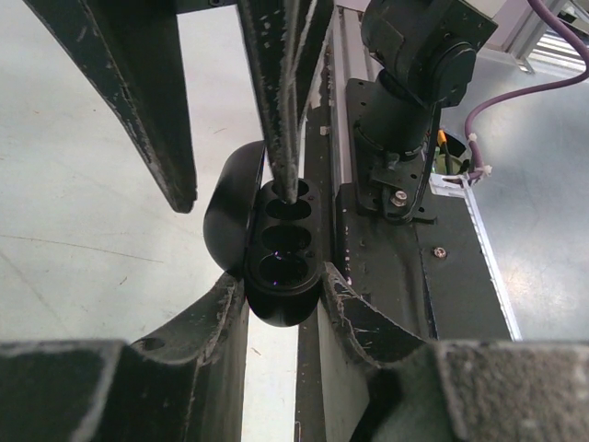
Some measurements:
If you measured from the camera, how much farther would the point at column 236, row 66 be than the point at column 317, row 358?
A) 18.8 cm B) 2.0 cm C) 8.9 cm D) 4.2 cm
A)
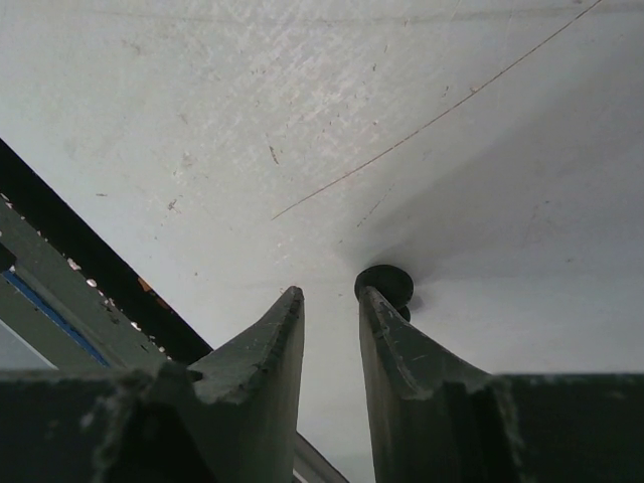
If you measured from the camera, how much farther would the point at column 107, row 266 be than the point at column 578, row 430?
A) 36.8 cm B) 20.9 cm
B)
